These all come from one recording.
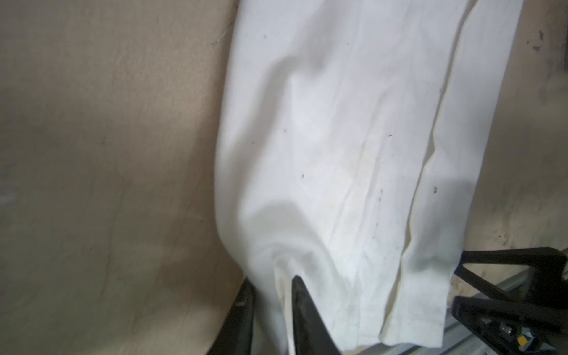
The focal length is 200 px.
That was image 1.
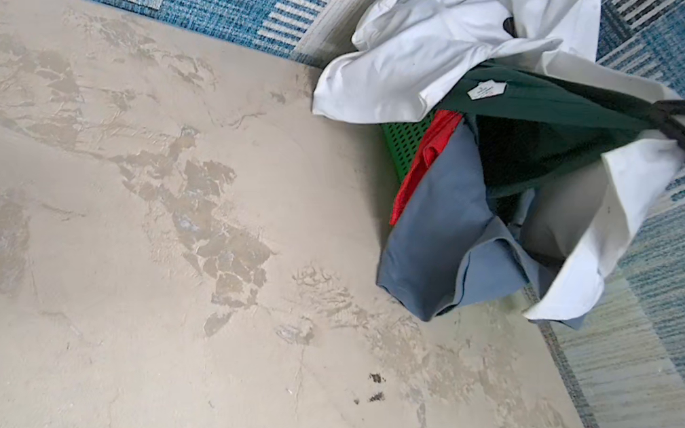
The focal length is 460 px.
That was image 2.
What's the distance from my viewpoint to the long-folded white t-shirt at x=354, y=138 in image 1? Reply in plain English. Estimated at 12.4 cm.
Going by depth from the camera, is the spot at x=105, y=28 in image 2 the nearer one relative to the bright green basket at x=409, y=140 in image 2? yes
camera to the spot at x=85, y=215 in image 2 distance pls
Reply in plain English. Close to 32.5 cm.
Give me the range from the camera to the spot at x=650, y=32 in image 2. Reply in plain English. It's roughly 75.1 cm from the lens.
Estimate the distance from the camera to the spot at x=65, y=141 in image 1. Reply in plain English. That's 7.8 cm.
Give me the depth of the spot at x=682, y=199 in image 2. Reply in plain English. I'd estimate 71.7 cm.
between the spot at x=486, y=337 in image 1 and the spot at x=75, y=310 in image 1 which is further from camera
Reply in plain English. It would be the spot at x=486, y=337 in image 1.
